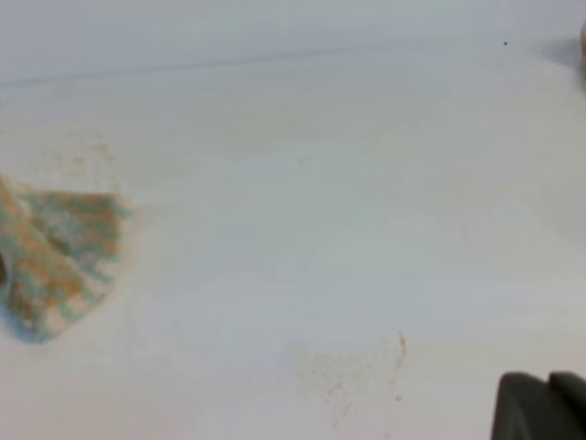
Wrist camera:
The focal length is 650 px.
**how far away is pixel (x=458, y=437) from the camera in this shot
Report lengths in inches. Tell me briefly.**
The depth is 10.5 inches.

**I wonder if pixel (x=408, y=120) is further away from the camera than pixel (x=287, y=34). Yes or no?**
no

**Looking at this photo, is pixel (x=342, y=412) or pixel (x=283, y=103) farther from where the picture was taken? Tell me briefly.**
Pixel (x=283, y=103) is further away.

**Work out how far pixel (x=100, y=150) is from the camera's viewpoint. Report lengths in inches. Tell me briefly.**
Approximately 17.9 inches.

**quick q: pixel (x=187, y=328) under 8.2 inches from the cam? Yes or no?**
no

**Estimate, in the real 3D scene, the distance from pixel (x=458, y=437) to pixel (x=100, y=150). Report lengths in inches. Tell me briefly.**
Somewhere around 12.1 inches.

**Roughly how far is pixel (x=287, y=34) from pixel (x=283, y=103) in the actual scene? Report lengths in inches. Tell me briefly.**
Estimated: 3.1 inches.

